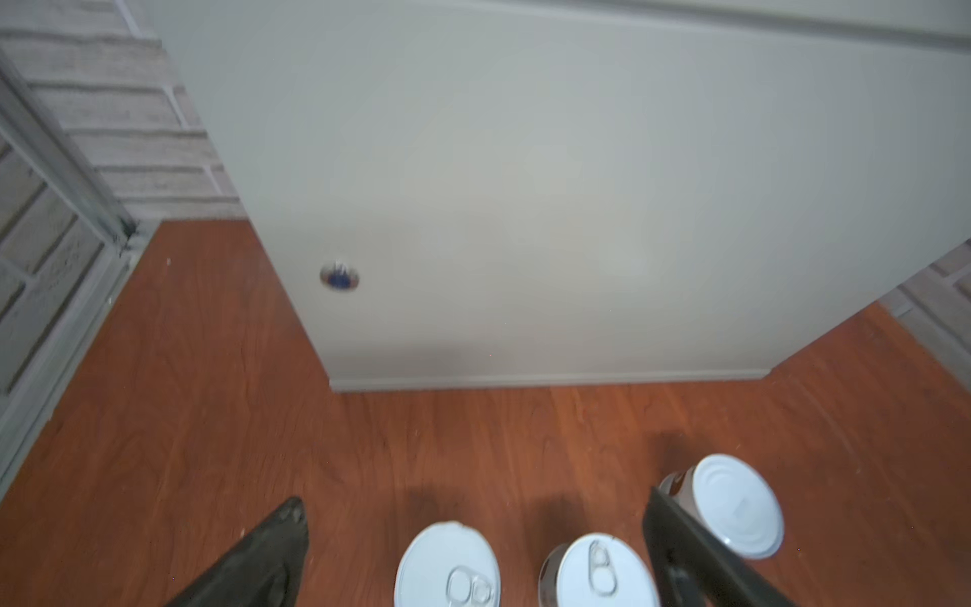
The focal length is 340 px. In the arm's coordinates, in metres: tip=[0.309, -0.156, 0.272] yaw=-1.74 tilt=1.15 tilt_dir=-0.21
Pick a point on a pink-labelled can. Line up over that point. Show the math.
Pink-labelled can: at (719, 489)
Going straight down, the gripper lands at: (444, 576)
Offset right in the image ≈ 0.239 m
Offset up in the image ≈ 0.058 m
Image right, in the arm's axes = (cos(yaw), sin(yaw)) = (cos(-1.74), sin(-1.74)) = (-0.168, -0.986)
Image up, in the arm's axes = (-sin(yaw), cos(yaw)) = (0.986, -0.168)
Move = offset right × image right + offset up × image up = 0.239 × (-0.168, -0.986) + 0.058 × (0.986, -0.168) = (0.017, -0.245) m
New position = tip + move = (0.309, -0.156) + (0.017, -0.245) = (0.326, -0.401) m
Length of the move = √(0.017² + (-0.245)²) = 0.246 m
Lined up to begin with (within 0.02 m)? 0.246 ≥ 0.02, so no
